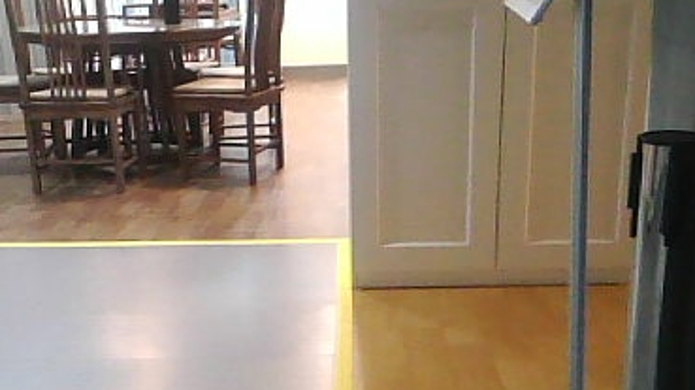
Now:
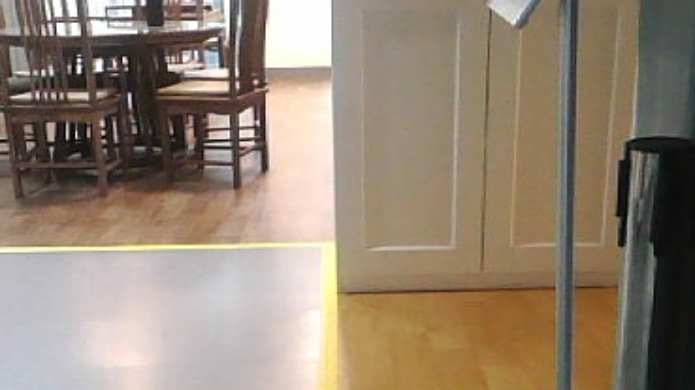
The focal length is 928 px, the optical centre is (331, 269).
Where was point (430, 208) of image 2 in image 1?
[444, 205]
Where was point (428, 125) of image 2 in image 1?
[443, 122]
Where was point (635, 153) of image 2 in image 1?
[647, 146]
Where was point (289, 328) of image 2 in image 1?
[304, 323]
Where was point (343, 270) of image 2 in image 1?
[358, 266]
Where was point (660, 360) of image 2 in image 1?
[670, 351]
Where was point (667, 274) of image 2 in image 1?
[678, 265]
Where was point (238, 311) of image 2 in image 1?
[253, 306]
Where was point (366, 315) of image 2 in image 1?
[381, 311]
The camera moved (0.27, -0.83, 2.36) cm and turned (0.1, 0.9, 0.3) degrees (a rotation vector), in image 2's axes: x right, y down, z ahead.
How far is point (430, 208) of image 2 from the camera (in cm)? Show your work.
Match in image 1: (444, 205)
Lens distortion: small
With the camera's turn undone = (444, 205) rotated by (-0.1, -0.9, -0.3) degrees = (429, 206)
Disparity in y = 206 - 208 = -2 px, too small to triangulate
Estimated depth ≈ 311.0 cm
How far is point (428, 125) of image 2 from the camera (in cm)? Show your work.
Match in image 1: (443, 122)
Lens distortion: small
With the camera's turn undone = (443, 122) rotated by (-0.1, -0.9, -0.3) degrees = (427, 123)
Disparity in y = 123 - 125 = -2 px, too small to triangulate
Estimated depth ≈ 301.4 cm
